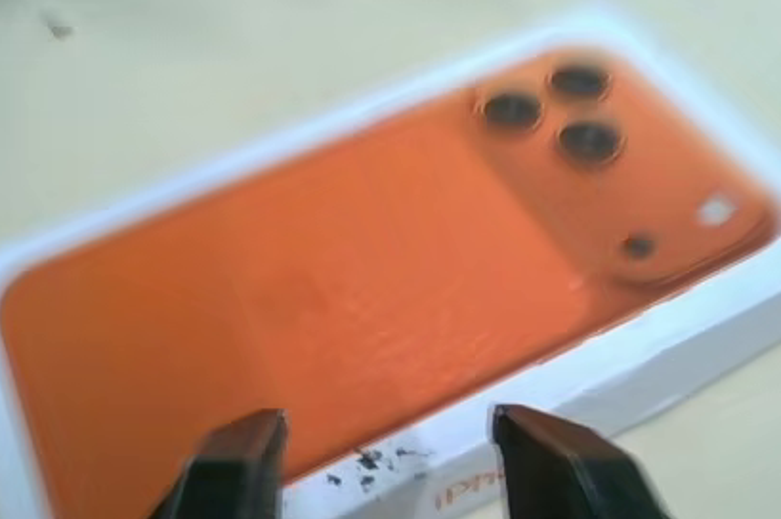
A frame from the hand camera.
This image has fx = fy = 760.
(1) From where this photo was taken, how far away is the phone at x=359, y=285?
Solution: 14.3 cm
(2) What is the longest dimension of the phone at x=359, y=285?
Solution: 14.5 cm
